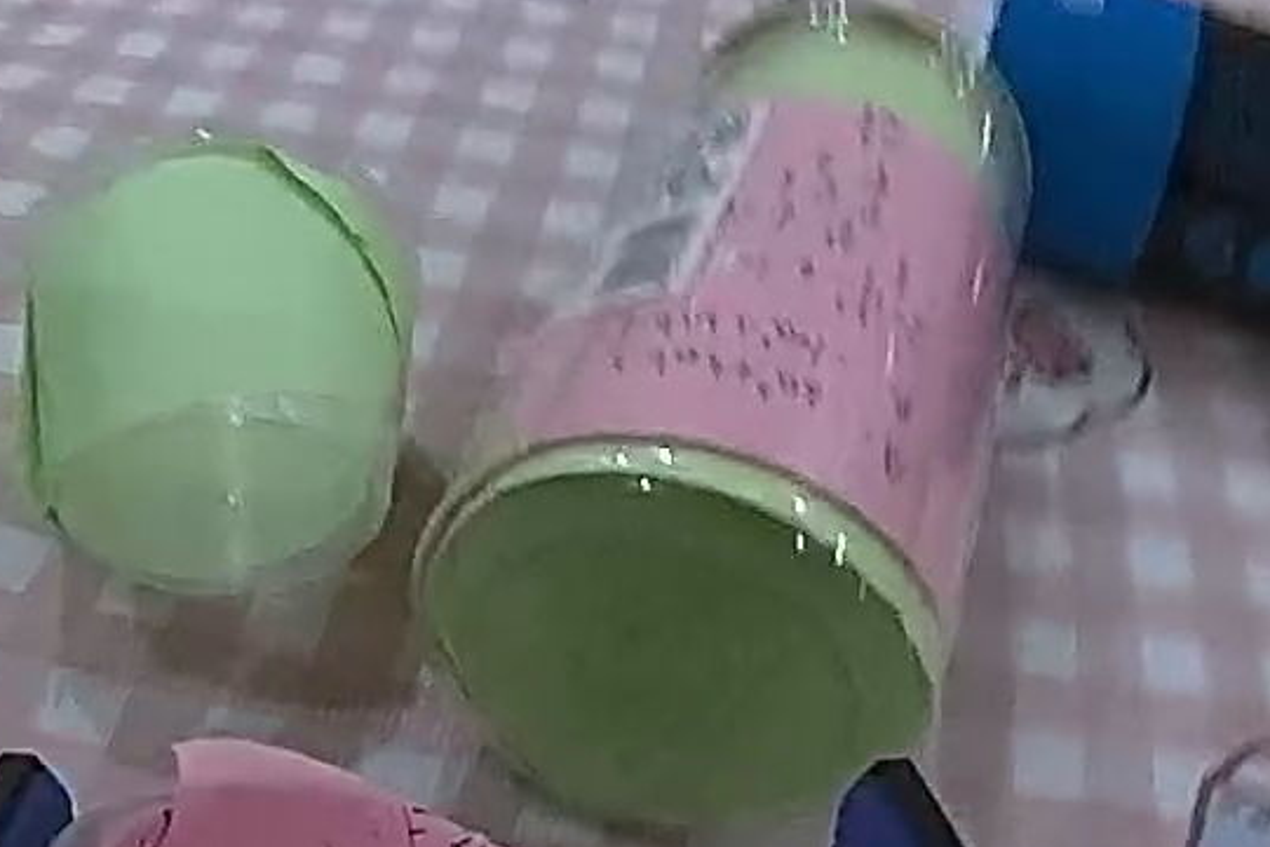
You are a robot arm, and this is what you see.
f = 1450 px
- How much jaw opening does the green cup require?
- Somewhere near 0.057 m.
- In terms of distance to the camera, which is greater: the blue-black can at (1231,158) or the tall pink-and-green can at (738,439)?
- The farther one is the blue-black can.
